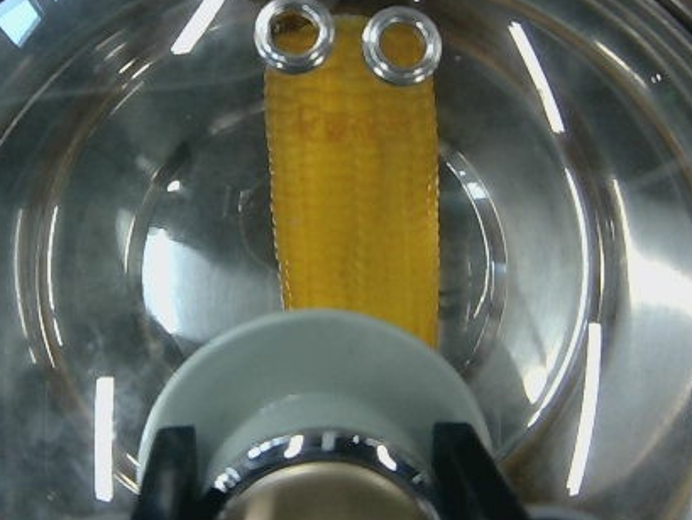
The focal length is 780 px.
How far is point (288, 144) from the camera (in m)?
0.23
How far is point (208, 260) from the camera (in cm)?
29.1
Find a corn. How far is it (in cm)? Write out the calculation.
Pixel: (349, 136)
Opposite edges: (270, 182), (436, 180)
Size in pixels = sqrt((436 - 270)**2 + (182 - 180)**2) = 166 px
Real size ~ 4.8 cm
Depth = focal length * real size / size in pixels = 780 * 4.8 / 166 = 22.6 cm
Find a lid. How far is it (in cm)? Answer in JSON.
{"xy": [41, 227], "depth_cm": 25.8}
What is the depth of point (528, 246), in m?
0.27
